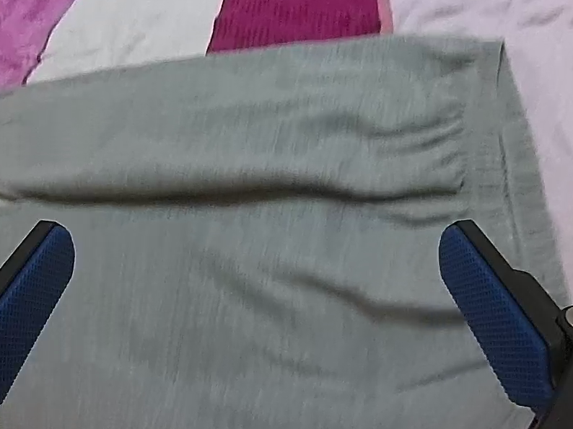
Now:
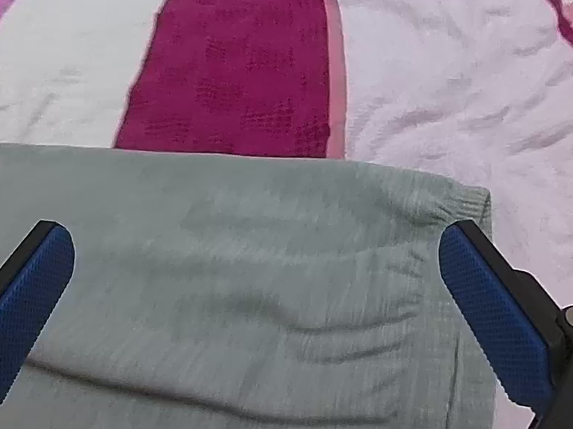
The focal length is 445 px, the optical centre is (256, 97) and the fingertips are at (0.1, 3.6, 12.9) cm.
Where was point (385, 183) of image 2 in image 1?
[427, 41]
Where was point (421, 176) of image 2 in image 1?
[452, 36]
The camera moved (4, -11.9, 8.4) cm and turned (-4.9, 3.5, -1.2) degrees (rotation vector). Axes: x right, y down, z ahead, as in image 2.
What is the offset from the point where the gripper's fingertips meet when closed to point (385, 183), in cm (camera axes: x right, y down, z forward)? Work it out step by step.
Same point in image 1: (427, 41)
Lens distortion: small
Without the rotation = (427, 41) rotated by (4.9, -3.5, 1.2) degrees = (400, 7)
Shift in y = 7 - 183 = -176 px
Pixels from centre = 7 - 97 = -90 px
Depth = (focal length · move down - pixels from centre · move ahead) / shift = (445 · (-11.9) - (-90) · 8.4) / (-176) = (-5295.5 - (-756)) / (-176) = -4539.5 / (-176) = 25.8 cm
Right of the camera ≈ 7.8 cm
Down from the camera ≈ 5.2 cm
From the fingertips = (right, down, depth) - fingertips = (7.8, 5.2, 25.8) - (0.1, 3.6, 12.9) = (7.7, 1.6, 12.9) cm
Between the fingers? no
